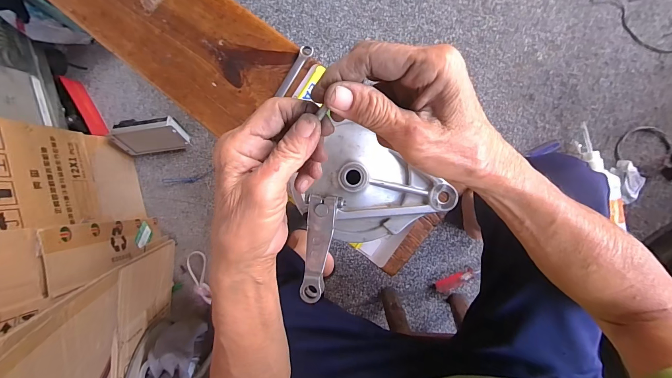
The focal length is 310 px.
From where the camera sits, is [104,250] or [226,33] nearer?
[226,33]

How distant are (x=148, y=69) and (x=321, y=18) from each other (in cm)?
50.3

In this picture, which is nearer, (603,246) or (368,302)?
(603,246)

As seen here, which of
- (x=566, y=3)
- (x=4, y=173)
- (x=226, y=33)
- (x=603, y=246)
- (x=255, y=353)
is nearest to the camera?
(x=603, y=246)

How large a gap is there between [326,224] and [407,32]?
0.629 m

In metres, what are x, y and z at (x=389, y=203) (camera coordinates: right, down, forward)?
(0.054, 0.015, 0.322)

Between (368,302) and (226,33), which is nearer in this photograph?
(226,33)

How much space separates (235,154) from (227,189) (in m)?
0.023

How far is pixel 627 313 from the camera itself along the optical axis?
25.4cm

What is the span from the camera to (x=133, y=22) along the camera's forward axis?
407 millimetres

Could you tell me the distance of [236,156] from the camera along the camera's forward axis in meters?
0.202

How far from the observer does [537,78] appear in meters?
0.715

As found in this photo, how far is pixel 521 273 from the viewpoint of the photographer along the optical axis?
32.9 cm

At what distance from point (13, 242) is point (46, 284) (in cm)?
8.0

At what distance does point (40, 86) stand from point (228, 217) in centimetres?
91.9

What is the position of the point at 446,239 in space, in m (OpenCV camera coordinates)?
(0.268, 0.123, 0.759)

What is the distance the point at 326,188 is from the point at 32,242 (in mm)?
465

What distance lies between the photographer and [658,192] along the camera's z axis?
69.3 cm

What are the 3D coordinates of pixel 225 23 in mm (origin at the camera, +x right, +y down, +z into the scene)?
(-138, -206, 391)

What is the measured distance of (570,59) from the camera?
0.706 metres

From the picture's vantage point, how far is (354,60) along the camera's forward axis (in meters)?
0.186

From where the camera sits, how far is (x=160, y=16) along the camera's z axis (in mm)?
404

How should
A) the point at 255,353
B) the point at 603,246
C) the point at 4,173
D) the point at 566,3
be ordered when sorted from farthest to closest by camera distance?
1. the point at 566,3
2. the point at 4,173
3. the point at 255,353
4. the point at 603,246
